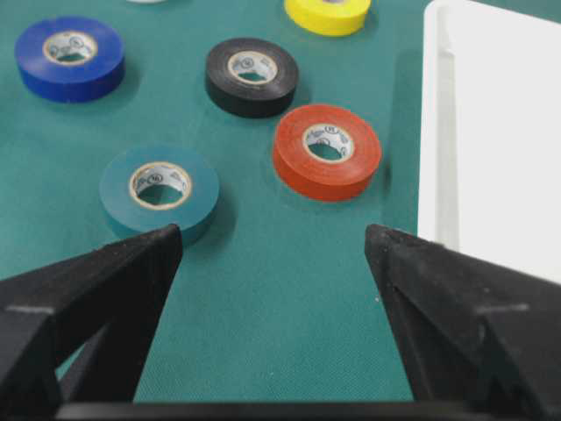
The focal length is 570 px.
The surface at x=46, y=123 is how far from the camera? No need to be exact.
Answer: 386 mm
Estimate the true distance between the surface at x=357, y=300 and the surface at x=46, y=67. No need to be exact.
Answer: 263 mm
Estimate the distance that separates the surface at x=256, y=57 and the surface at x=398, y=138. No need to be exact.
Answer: 124 mm
